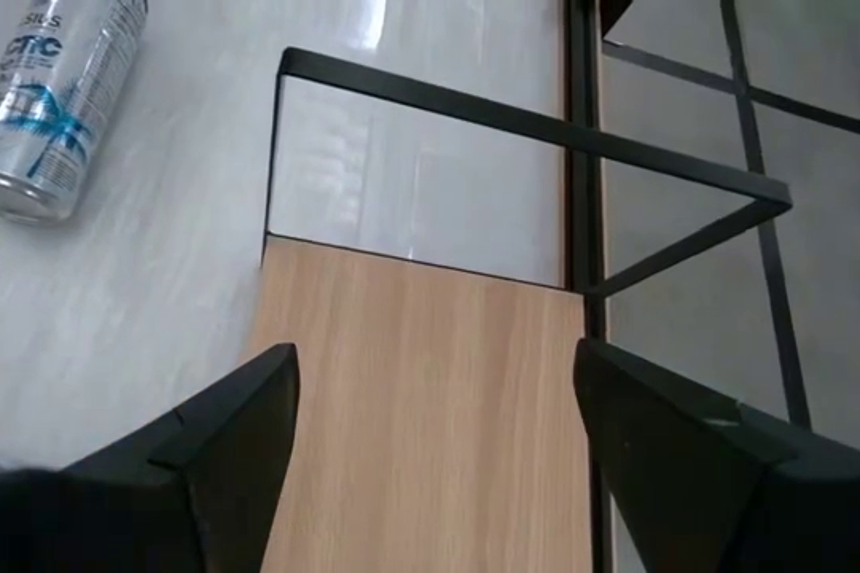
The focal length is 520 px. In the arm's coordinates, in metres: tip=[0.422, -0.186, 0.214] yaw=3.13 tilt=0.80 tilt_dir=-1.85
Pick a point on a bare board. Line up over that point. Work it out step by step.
Bare board: pixel (421, 400)
Spot straight below the gripper: (319, 449)
Error right in the image: about 0.054 m
Error up in the image: about 0.027 m
Image right, in the arm's axes = (cos(yaw), sin(yaw)) = (cos(3.13), sin(3.13)) = (-1.000, 0.012)
Image up, in the arm's axes = (-sin(yaw), cos(yaw)) = (-0.012, -1.000)
Move = error right * image right + error up * image up = 0.054 * (-1.000, 0.012) + 0.027 * (-0.012, -1.000) = (-0.054, -0.026) m
Target = tip + move = (0.422, -0.186) + (-0.054, -0.026) = (0.368, -0.212) m
Distance to move = sqrt((-0.054)^2 + (-0.026)^2) = 0.060 m
Already lined up (within 0.02 m)? 0.060 >= 0.02, so no
